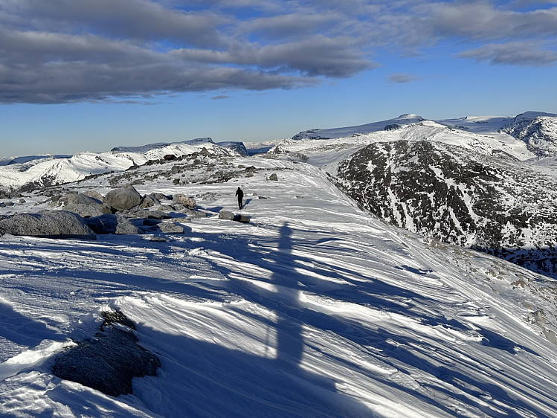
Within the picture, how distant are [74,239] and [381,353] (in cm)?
786

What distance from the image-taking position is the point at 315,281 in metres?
8.73

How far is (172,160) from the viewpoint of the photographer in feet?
137

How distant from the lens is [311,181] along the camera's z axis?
28.6m

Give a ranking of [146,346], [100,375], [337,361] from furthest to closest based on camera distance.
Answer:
[337,361]
[146,346]
[100,375]

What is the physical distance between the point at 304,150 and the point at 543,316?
69655mm

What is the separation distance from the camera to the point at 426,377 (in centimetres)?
524

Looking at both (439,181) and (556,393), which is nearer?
(556,393)

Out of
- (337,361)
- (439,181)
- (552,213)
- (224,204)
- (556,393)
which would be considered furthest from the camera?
(439,181)

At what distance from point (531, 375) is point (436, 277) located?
4.42 m

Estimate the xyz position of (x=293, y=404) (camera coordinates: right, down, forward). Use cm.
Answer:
(14, 196, 404)

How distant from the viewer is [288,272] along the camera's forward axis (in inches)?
352

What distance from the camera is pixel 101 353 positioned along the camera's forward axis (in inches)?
143

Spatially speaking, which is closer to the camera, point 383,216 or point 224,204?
point 224,204

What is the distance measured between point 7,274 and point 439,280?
32.3 feet

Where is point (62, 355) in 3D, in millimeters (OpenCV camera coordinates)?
(-1958, 1334, 3465)

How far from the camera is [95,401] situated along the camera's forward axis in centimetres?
296

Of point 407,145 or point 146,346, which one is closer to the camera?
point 146,346

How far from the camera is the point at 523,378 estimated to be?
653cm

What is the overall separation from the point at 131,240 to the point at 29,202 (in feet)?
47.2

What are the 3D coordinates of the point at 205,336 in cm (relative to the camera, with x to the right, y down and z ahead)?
(-93, 161, 499)

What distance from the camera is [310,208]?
62.6 ft

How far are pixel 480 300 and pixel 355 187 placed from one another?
29.7 m
